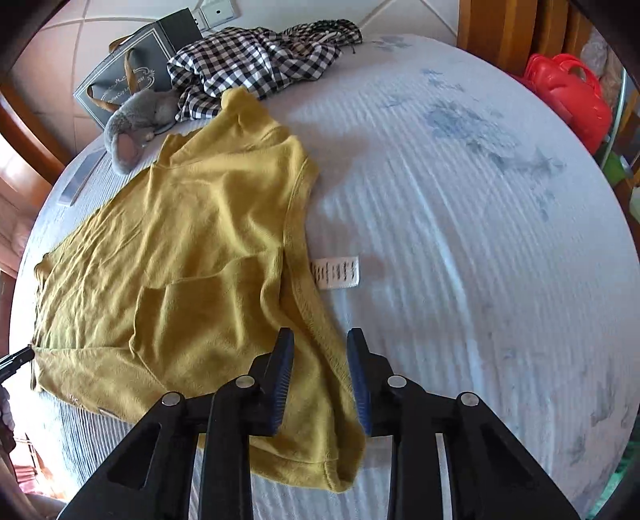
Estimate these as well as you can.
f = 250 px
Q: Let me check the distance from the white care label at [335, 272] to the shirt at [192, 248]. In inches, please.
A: 5 in
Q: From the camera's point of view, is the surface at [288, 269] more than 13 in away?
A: No
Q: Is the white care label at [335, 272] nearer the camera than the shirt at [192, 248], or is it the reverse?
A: The white care label
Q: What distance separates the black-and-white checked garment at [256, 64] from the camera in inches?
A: 10 in
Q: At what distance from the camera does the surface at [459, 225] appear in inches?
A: 7 in
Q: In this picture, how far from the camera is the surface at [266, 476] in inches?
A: 4 in
